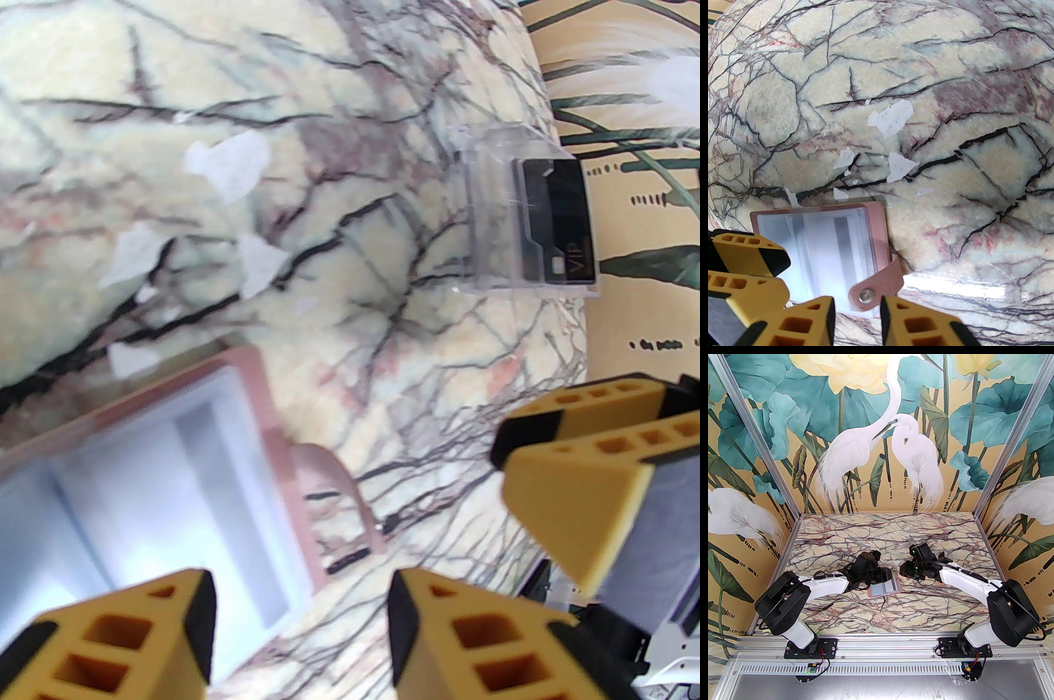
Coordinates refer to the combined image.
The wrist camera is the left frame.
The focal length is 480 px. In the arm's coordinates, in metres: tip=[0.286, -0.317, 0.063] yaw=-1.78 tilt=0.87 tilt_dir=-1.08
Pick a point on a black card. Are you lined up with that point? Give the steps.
Black card: pixel (555, 221)
Going straight down, the gripper lands at: (162, 519)
Gap right in the image ≈ 0.251 m
Gap up in the image ≈ 0.142 m
Image right, in the arm's axes = (cos(yaw), sin(yaw)) = (cos(-1.78), sin(-1.78)) = (-0.208, -0.978)
Image up, in the arm's axes = (-sin(yaw), cos(yaw)) = (0.978, -0.208)
Move = gap right * image right + gap up * image up = 0.251 * (-0.208, -0.978) + 0.142 * (0.978, -0.208) = (0.087, -0.275) m
New position = tip + move = (0.286, -0.317) + (0.087, -0.275) = (0.373, -0.592) m
Distance to move = sqrt(0.087^2 + (-0.275)^2) = 0.288 m
Lined up (within 0.02 m)? 0.288 >= 0.02, so no
